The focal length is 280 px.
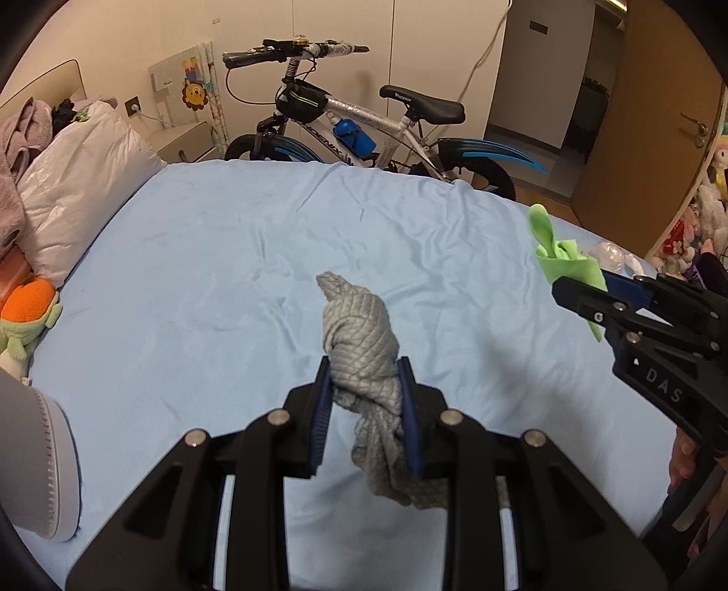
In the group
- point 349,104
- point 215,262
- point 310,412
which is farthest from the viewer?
point 349,104

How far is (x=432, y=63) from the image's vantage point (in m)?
0.723

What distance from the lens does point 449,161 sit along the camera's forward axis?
2.544ft

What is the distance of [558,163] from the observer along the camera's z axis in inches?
77.75

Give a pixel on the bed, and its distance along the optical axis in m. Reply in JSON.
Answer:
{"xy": [204, 254], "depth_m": 0.381}

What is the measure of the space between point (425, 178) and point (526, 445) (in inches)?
21.02

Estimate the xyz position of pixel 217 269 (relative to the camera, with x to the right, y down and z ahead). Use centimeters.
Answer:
(-21.4, -3.9, 36.3)

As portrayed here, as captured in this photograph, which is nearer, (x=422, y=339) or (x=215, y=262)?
(x=422, y=339)

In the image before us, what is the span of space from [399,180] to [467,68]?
2.270 ft

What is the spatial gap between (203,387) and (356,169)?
47.6cm

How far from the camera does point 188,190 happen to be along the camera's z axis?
1.656 ft

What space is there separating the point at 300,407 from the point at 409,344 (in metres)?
0.224

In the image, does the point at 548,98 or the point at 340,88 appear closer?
the point at 340,88

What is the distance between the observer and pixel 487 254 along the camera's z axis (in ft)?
1.267

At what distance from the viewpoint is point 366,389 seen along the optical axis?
0.326ft

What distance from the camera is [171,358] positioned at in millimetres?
276

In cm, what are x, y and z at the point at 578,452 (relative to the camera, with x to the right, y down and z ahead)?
(24.1, 17.7, 21.1)

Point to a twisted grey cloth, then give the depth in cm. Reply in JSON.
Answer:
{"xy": [359, 345], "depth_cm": 10.9}

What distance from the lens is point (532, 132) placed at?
206.5 centimetres
